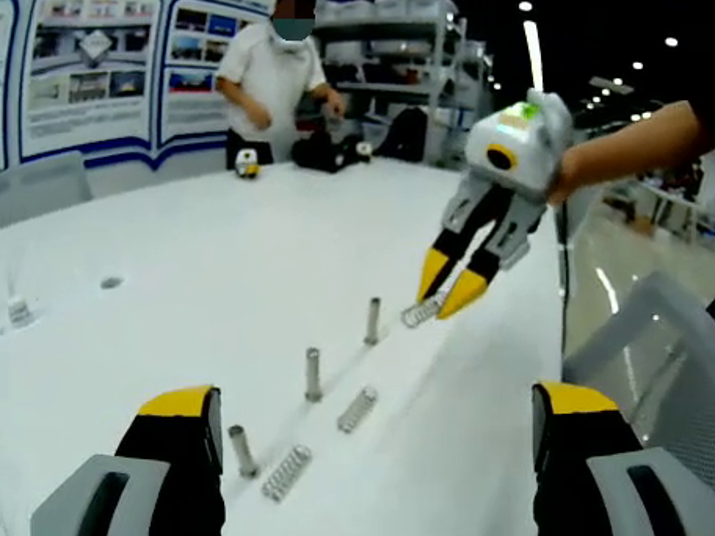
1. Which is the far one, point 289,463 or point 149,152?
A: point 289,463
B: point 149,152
B
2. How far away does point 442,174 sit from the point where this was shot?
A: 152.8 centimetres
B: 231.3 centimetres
A
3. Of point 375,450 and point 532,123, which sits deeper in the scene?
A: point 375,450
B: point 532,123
A
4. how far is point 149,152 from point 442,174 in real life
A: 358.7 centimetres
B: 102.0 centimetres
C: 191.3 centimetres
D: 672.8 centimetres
C
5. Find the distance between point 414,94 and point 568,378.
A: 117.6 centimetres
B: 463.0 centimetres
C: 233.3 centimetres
C
